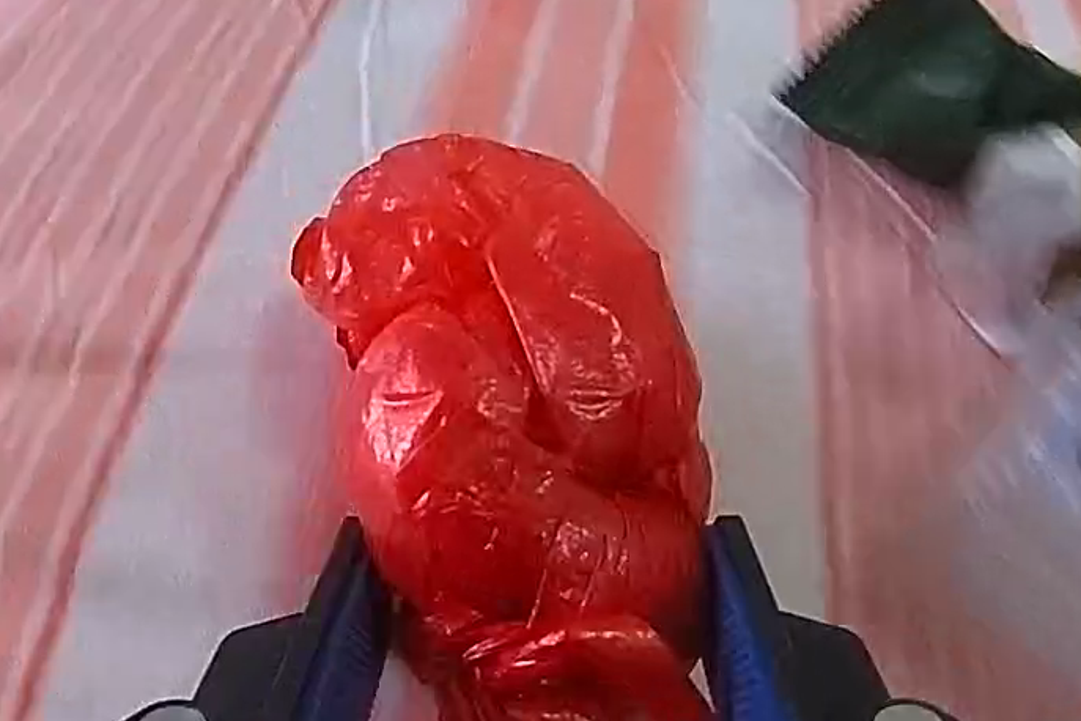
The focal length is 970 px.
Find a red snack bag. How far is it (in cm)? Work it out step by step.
Pixel: (526, 455)
Opposite edges: (404, 644), (700, 575)
Size in pixels = √((700 − 404)² + (644 − 575)²) = 304 px
Physical size ≈ 3.4 cm
Distance = focal length × physical size / size in pixels = 970 × 3.4 / 304 = 10.8 cm
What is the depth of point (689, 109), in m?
0.207
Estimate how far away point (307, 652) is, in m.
0.086
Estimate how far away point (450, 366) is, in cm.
11.0
